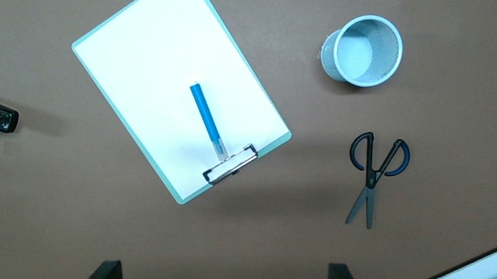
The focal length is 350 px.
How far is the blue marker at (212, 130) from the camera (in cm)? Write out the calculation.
Actual size ≈ 12.9 cm
Edge pixels: (194, 85), (224, 159)
Size in the image = √((224 − 194)² + (159 − 85)²) = 80 px
Distance = focal length × actual size / size in the image = 350 × 12.9 / 80 = 56.4 cm
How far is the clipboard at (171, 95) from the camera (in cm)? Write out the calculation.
Actual size ≈ 22.2 cm
Edge pixels: (125, 127), (240, 50)
Size in the image = √((240 − 125)² + (127 − 50)²) = 138 px
Distance = focal length × actual size / size in the image = 350 × 22.2 / 138 = 56.3 cm
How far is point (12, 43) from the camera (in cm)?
54.9
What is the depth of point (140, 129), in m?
0.57
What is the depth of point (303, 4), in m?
0.54
